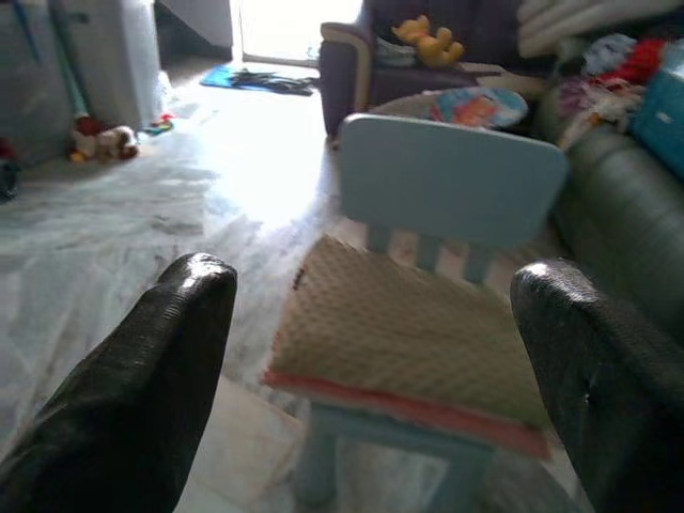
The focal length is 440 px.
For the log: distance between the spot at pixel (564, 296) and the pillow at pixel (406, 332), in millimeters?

About 572 millimeters

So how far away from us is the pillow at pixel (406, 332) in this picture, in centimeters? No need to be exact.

About 64 centimeters

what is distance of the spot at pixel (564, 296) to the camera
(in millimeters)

About 84 millimeters

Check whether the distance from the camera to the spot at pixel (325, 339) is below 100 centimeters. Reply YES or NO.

YES

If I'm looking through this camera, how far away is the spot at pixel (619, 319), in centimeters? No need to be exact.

About 7 centimeters

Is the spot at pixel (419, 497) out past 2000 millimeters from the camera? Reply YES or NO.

NO

